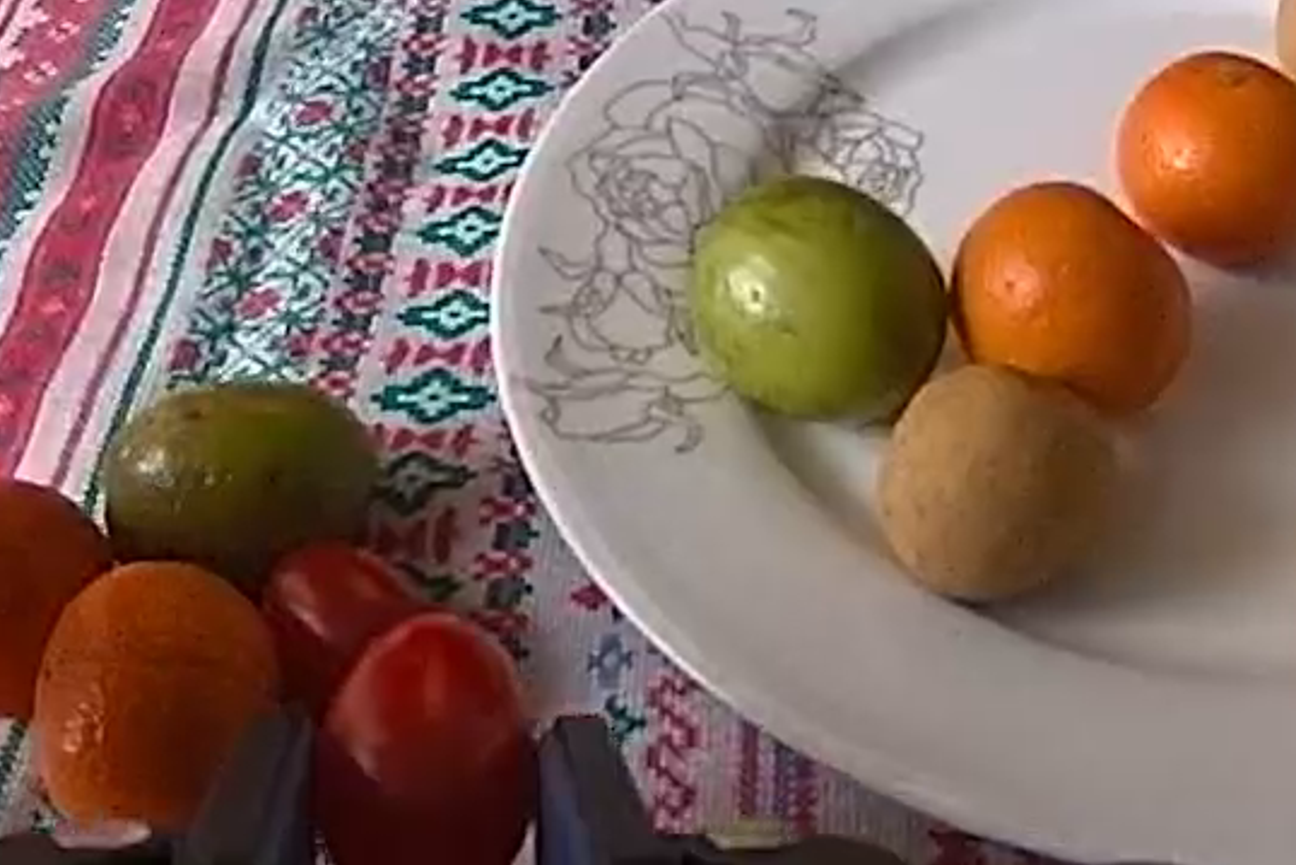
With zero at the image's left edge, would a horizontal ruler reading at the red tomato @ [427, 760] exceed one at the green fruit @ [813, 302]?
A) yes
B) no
B

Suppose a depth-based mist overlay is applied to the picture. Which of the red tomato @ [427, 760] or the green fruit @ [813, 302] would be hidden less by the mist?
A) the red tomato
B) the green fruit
A

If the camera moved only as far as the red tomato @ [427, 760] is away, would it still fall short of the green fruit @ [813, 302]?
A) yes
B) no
A

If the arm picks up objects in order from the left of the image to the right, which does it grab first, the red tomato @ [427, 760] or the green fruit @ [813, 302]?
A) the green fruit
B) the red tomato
B

